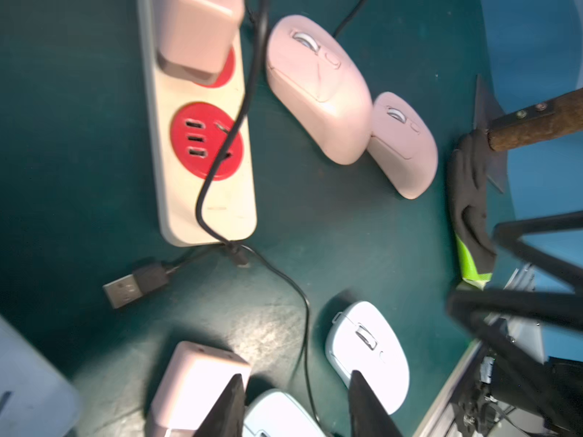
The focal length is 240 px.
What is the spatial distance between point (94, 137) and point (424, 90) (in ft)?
1.084

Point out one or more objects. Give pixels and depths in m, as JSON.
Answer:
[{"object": "loose USB plug", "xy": [136, 286], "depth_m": 0.125}]

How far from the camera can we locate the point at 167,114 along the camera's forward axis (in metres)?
0.120

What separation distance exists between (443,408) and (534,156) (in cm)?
44.5

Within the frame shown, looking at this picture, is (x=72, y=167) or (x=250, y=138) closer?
(x=72, y=167)

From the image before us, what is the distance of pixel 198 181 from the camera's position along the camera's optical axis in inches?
4.93

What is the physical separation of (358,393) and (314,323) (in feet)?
0.386

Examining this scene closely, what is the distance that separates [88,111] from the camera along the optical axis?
0.414 feet

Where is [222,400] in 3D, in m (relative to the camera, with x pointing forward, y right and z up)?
(0.074, -0.022, -0.054)

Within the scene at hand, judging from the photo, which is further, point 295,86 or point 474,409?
point 474,409

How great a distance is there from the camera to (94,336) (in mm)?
118

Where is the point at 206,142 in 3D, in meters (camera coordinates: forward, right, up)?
(0.128, -0.043, 0.035)

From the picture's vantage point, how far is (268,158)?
180 mm

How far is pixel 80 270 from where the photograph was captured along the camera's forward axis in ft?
0.387

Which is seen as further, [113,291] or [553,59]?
[553,59]

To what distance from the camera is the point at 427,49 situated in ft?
1.023

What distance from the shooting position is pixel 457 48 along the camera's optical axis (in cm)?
35.7

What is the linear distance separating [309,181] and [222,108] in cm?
8.6
